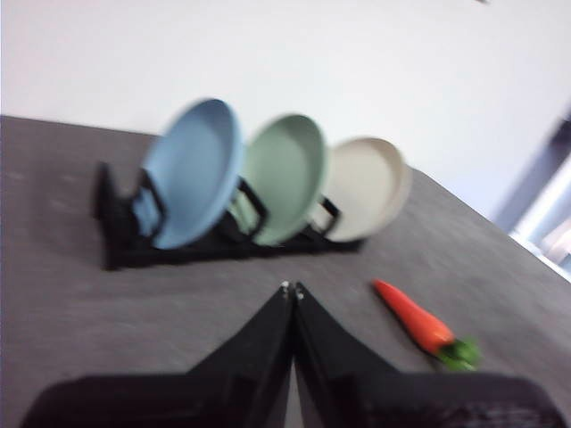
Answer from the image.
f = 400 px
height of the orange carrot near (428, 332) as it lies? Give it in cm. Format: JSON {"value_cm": 3.5}
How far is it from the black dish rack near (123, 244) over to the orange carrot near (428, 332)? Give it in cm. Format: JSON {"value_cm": 39.9}
